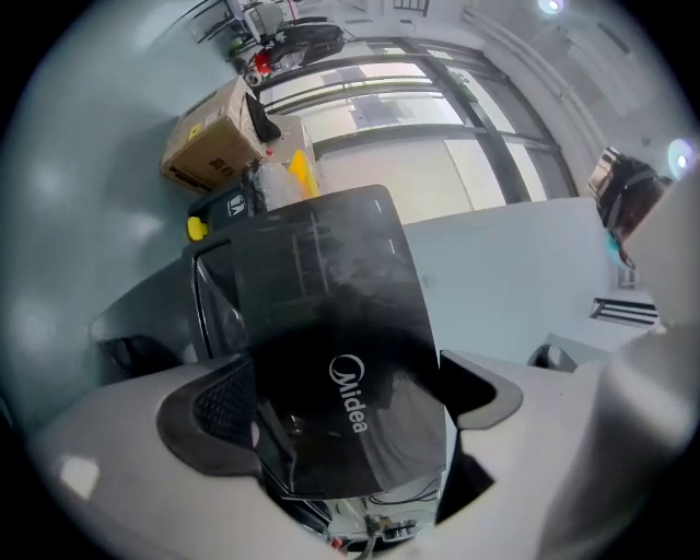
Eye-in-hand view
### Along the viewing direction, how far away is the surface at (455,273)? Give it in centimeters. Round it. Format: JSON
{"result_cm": 89}

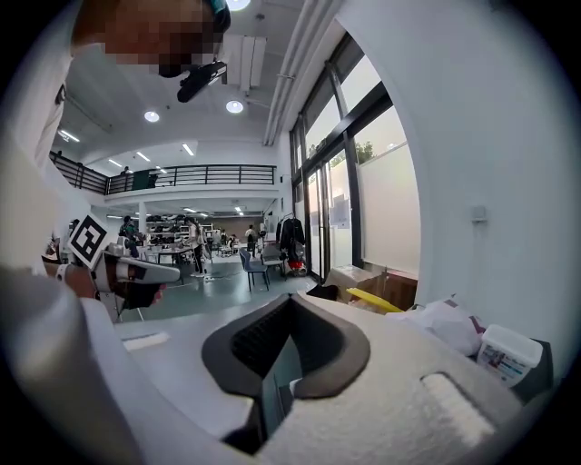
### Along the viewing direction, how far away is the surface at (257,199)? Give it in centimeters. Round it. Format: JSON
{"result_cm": 485}

